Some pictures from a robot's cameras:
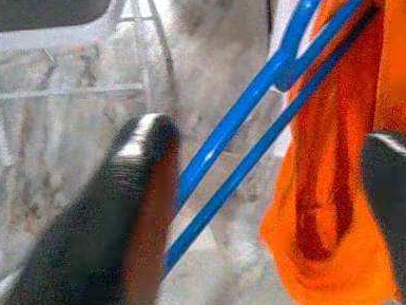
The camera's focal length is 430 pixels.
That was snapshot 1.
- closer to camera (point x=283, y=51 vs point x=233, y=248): Point x=283, y=51
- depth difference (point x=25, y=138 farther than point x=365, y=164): 114 centimeters
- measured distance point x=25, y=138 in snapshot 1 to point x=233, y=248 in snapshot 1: 67 centimeters
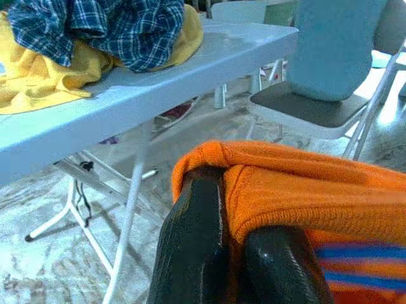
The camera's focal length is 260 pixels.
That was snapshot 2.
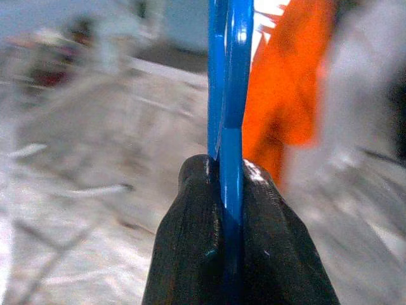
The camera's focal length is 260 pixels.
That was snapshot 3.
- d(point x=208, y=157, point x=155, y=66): 93 centimeters
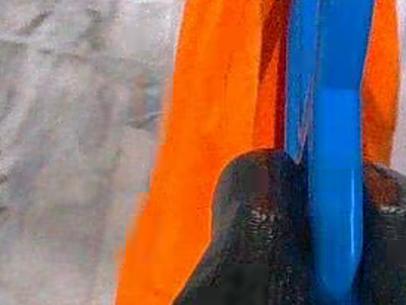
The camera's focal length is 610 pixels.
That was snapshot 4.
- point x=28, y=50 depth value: 131 centimeters
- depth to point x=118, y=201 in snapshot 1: 7 centimeters
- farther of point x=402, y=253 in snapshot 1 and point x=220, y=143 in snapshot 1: Point x=220, y=143 in snapshot 1
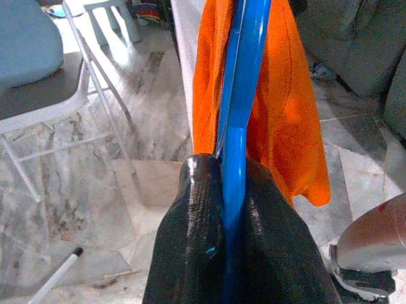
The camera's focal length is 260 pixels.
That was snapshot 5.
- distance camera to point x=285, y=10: 11 centimeters
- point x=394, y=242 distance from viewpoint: 31 centimeters
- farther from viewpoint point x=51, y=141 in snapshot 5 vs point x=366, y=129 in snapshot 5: Point x=51, y=141 in snapshot 5
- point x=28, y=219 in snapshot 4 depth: 101 centimeters
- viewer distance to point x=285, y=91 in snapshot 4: 13 centimeters
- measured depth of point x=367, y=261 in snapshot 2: 9 centimeters
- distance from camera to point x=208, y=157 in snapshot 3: 9 centimeters
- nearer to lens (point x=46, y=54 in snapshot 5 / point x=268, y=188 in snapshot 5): Point x=268, y=188 in snapshot 5
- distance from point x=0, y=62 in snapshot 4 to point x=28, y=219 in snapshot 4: 42 centimeters
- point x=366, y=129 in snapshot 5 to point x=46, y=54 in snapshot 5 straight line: 122 centimeters
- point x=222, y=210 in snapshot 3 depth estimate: 7 centimeters
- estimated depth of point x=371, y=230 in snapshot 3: 98 centimeters
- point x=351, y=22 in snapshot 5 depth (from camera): 94 centimeters
